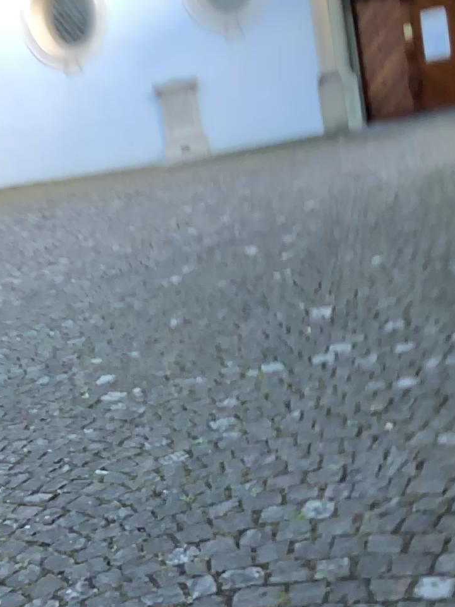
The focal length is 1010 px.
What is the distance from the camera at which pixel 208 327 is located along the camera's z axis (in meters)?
4.97

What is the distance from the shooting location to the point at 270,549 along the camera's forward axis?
8.57 feet

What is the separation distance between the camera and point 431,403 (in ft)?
11.0

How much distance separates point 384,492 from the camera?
277 cm
